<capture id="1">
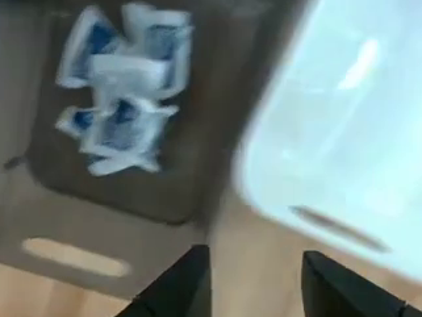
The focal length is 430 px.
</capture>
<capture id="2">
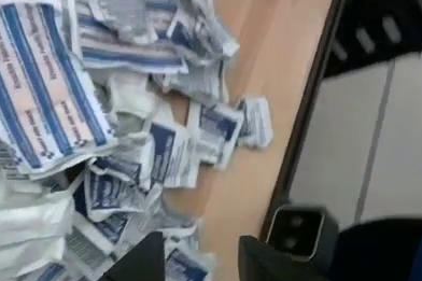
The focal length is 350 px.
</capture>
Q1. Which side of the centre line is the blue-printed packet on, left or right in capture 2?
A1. left

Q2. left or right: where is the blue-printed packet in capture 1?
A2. left

